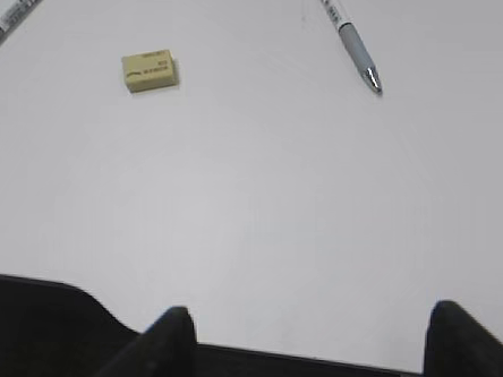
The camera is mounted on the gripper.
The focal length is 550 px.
The pen near (356,48) within 10 centimetres of the fingers' ends? Return a boolean.

false

The eraser within 20 centimetres of the fingers' ends? Return a boolean.

false

